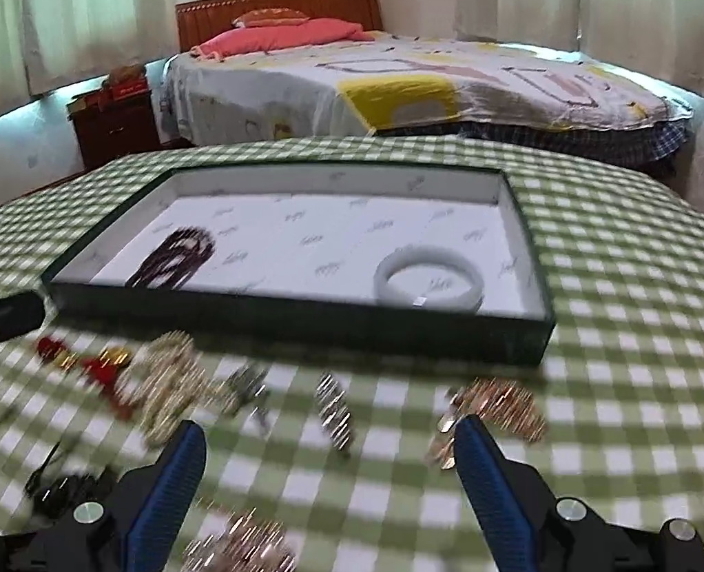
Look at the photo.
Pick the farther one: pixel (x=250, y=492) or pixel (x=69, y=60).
Pixel (x=69, y=60)
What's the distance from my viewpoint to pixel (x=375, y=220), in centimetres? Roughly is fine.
~35 centimetres
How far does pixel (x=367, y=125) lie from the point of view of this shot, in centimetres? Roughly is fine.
~61 centimetres
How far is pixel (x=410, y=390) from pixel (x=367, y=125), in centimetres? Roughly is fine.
~50 centimetres
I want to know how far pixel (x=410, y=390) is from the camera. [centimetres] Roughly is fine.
~20 centimetres
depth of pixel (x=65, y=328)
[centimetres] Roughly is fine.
~25 centimetres
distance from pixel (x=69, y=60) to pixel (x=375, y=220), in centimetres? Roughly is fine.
~243 centimetres
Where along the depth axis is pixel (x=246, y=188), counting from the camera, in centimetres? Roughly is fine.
~41 centimetres
